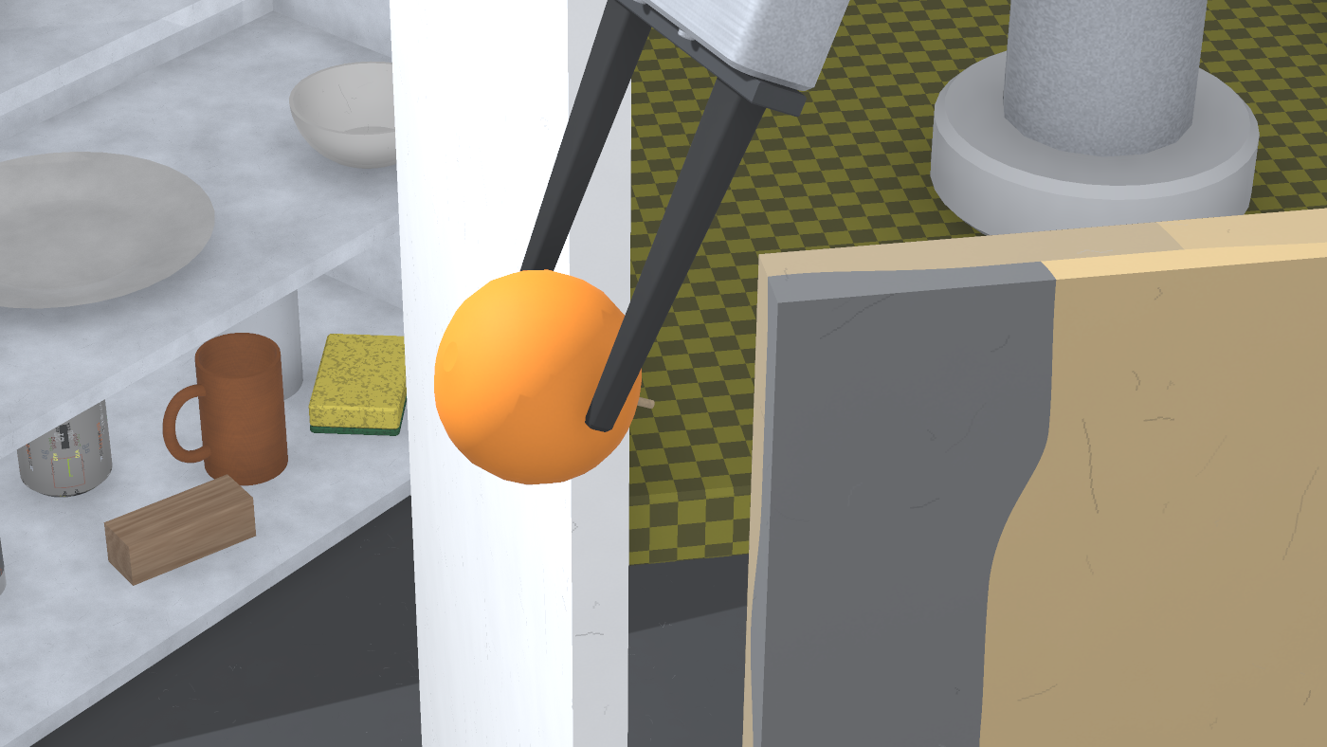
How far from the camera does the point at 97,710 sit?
212.0cm

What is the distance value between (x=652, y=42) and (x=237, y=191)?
96.6 cm

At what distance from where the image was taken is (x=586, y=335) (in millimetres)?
812

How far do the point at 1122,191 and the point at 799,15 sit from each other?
409mm

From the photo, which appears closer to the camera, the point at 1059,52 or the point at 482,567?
the point at 1059,52

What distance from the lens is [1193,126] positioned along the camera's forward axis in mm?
1184

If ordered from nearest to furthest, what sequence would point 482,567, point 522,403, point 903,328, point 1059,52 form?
1. point 903,328
2. point 522,403
3. point 1059,52
4. point 482,567

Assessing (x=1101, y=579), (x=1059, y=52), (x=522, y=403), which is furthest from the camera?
(x=1059, y=52)

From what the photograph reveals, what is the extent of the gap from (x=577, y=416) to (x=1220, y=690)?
0.664 feet

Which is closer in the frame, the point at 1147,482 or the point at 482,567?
the point at 1147,482

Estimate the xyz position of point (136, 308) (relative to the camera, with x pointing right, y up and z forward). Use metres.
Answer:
(-0.372, 0.046, 2.091)

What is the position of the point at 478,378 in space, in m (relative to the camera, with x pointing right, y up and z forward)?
(-0.051, -0.001, 0.811)

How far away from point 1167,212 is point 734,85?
1.373ft

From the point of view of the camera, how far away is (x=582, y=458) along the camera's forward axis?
2.691ft

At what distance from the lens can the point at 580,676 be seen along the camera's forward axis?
105.1 centimetres

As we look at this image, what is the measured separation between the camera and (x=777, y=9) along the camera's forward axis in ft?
2.48

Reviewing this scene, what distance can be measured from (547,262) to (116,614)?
4.590ft

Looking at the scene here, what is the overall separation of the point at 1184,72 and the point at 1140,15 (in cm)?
3.8

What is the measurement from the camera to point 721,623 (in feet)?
7.26

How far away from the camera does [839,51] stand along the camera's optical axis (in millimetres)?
1312

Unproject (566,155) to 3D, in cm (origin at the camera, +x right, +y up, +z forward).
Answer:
(-2.8, 6.3, 85.2)

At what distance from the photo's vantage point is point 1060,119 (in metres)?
1.16
